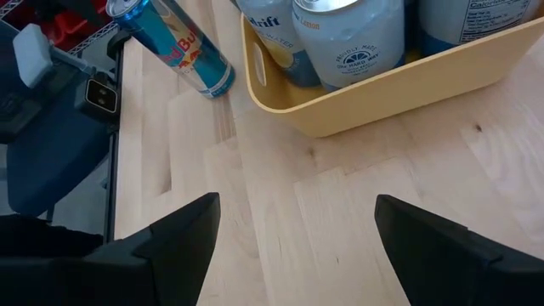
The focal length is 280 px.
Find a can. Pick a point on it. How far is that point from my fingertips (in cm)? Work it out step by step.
Where the fingertips would meet: at (299, 201), depth ~ 10.9 cm
Can: at (154, 19), depth ~ 23.9 cm
Ahead = object depth - fingertip depth = 23.9 - 10.9 = 13.0 cm
Right of the fingertips ~ -11.4 cm
Down from the fingertips ~ -13.6 cm
Distance = sqrt(ahead**2 + right**2 + down**2) = sqrt(13.0**2 + (-11.4)**2 + (-13.6)**2) = 22.0 cm
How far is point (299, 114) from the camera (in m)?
0.19
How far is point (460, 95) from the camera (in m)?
0.22
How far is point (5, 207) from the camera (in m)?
1.13
